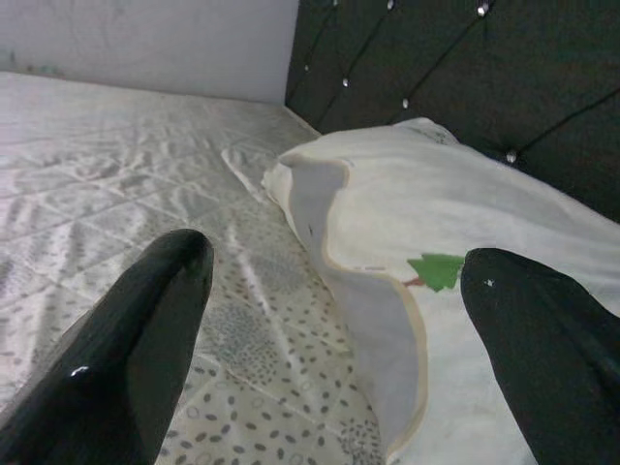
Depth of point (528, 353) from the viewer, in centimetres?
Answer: The depth is 7.5 cm.
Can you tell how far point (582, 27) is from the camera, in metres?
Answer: It's about 0.494 m away.
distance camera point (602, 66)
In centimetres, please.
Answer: It's 47.5 cm away.
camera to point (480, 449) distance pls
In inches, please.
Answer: Looks like 9.3 in.
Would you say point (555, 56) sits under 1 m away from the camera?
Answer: yes
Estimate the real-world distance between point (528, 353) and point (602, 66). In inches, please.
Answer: I get 21.6 in.
